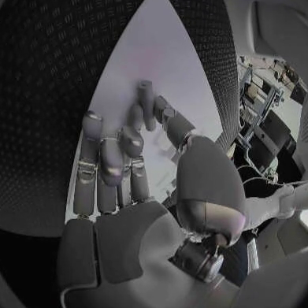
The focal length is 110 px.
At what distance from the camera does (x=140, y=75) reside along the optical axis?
0.10 meters

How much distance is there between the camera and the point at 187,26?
79 millimetres

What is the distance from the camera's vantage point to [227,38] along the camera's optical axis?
10.8 cm

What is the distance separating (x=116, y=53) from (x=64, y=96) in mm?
58

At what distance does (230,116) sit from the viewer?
31.1cm

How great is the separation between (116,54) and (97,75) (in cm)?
2.4

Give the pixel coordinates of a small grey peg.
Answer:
(145, 98)

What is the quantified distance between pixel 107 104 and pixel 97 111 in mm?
12

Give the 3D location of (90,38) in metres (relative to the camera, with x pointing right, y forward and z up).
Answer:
(-0.051, 0.054, 0.073)

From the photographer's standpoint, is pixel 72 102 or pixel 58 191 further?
pixel 58 191

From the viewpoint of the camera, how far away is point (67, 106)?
7.7 cm

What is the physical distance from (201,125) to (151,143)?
0.421 ft

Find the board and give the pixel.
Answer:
(161, 47)

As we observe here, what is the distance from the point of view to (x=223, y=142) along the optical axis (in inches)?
17.20

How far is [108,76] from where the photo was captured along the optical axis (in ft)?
0.26

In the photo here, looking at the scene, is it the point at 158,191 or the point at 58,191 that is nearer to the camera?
the point at 58,191

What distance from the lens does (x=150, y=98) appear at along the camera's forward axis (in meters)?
0.11

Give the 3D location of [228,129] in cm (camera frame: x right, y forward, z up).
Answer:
(32.0, 38.1, 7.5)

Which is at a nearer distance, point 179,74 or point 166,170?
point 179,74
